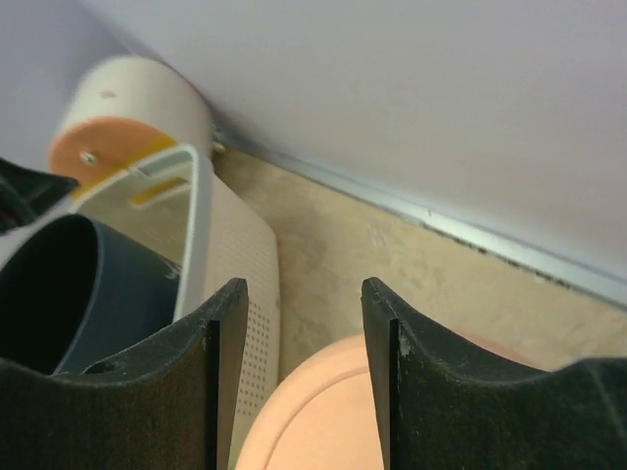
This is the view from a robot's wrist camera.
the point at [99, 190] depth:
0.600 metres
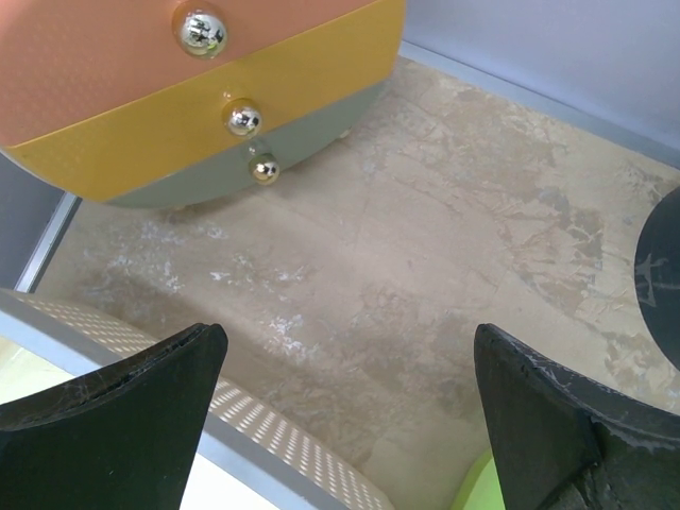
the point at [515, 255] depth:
0.406 metres
